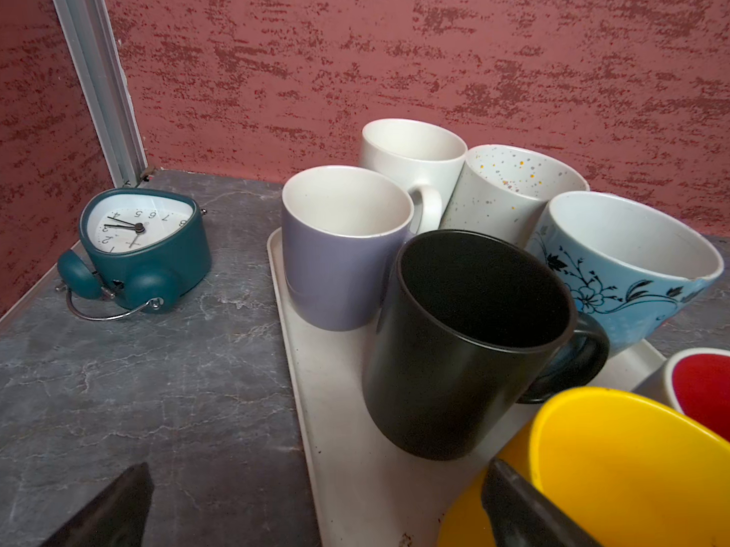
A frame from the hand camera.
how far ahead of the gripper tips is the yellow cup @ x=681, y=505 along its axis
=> roughly 1.0 centimeters
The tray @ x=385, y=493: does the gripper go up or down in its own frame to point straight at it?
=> down
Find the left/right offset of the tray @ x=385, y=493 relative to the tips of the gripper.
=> right by 3.8 centimeters
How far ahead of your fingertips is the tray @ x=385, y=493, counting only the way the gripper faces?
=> roughly 5.4 centimeters
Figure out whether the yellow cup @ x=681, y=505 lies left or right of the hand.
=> right
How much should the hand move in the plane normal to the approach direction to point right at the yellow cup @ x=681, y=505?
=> right by 12.8 centimeters, down by 2.8 centimeters
